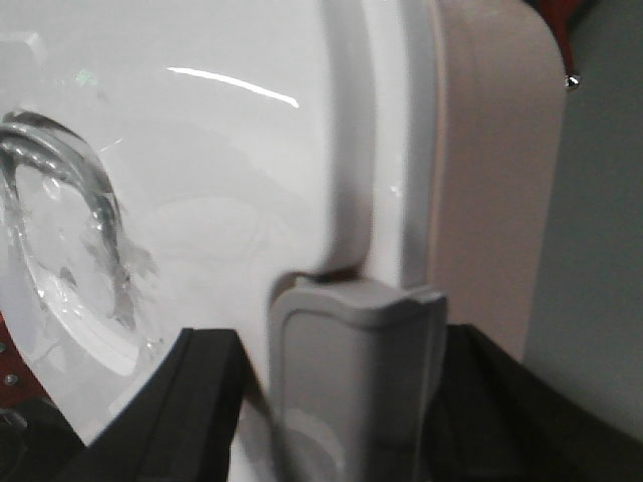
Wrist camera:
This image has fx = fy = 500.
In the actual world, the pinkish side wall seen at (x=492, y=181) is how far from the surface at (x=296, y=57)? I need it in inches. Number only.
1.8

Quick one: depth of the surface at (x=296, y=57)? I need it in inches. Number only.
3.4

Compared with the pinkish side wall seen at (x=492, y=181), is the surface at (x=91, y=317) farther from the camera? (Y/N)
Y.

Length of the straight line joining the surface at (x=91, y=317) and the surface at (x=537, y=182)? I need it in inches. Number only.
6.7

